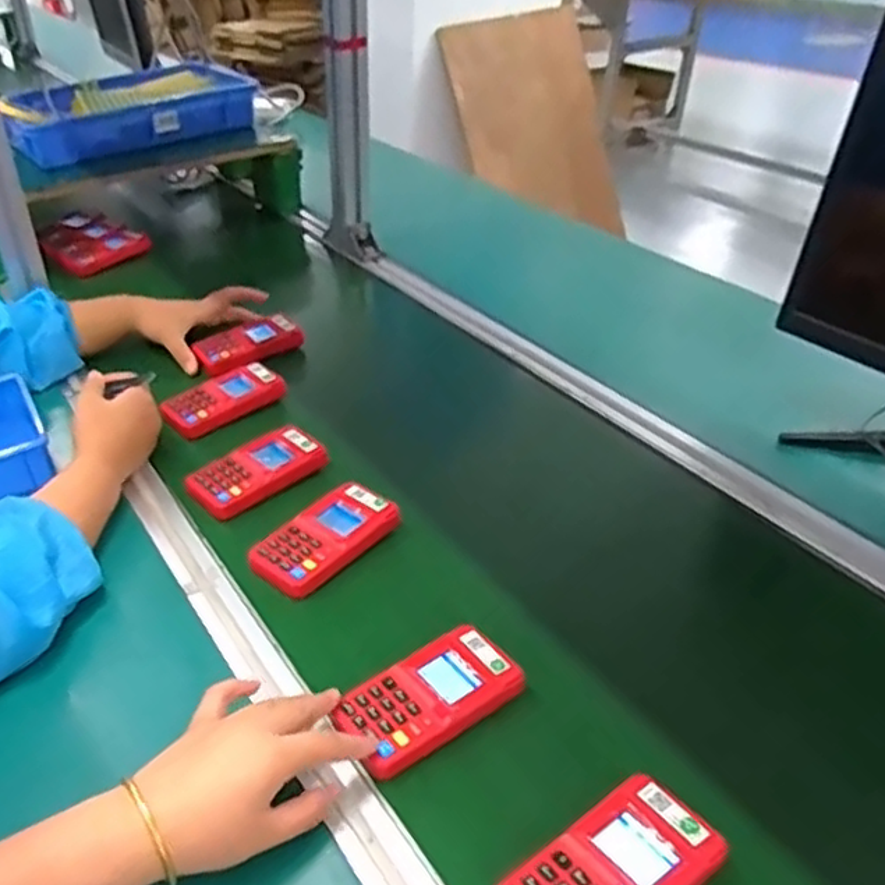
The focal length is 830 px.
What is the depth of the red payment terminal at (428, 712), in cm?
54.2
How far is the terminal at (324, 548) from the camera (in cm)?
66.9
